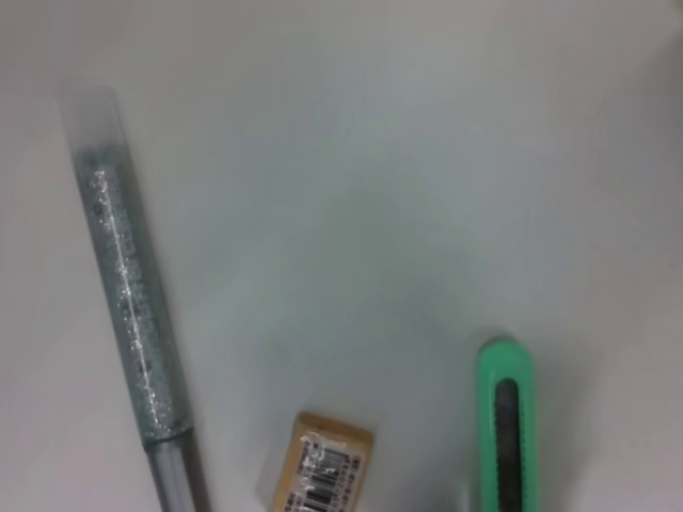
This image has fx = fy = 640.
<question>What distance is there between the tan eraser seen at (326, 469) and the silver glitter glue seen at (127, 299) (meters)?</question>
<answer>0.070</answer>
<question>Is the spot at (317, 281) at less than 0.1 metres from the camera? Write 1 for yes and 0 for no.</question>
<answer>0</answer>
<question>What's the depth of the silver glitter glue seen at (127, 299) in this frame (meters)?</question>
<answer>0.174</answer>
